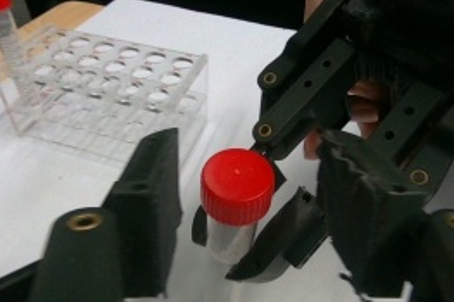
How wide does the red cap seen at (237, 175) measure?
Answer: 2.0 cm.
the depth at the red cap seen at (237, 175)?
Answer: 10.8 cm.
